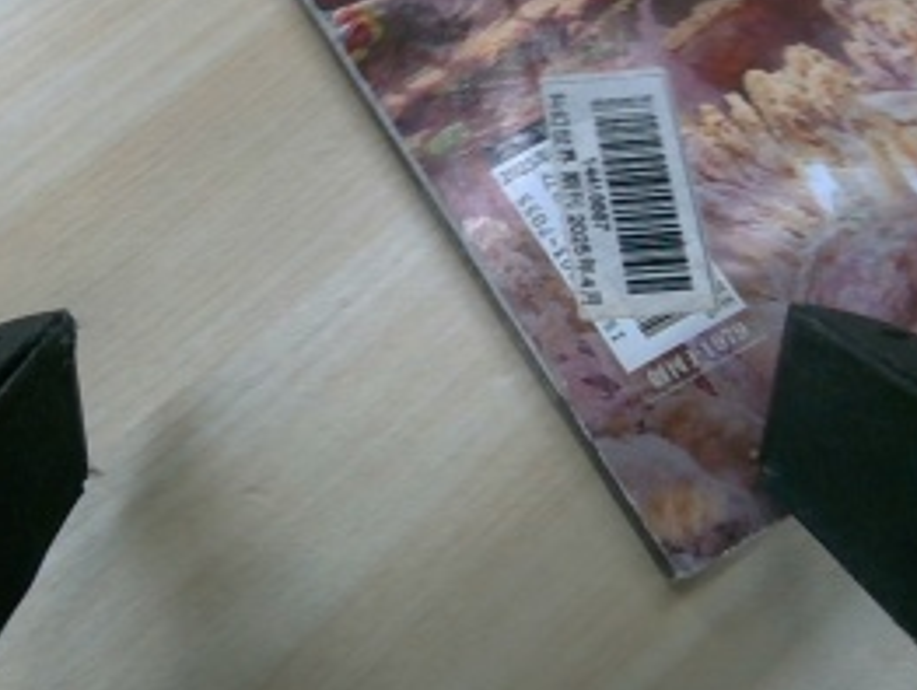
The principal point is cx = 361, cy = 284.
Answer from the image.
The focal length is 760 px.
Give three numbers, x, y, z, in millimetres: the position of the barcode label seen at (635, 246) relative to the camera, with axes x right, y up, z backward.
(41, 6, -115)
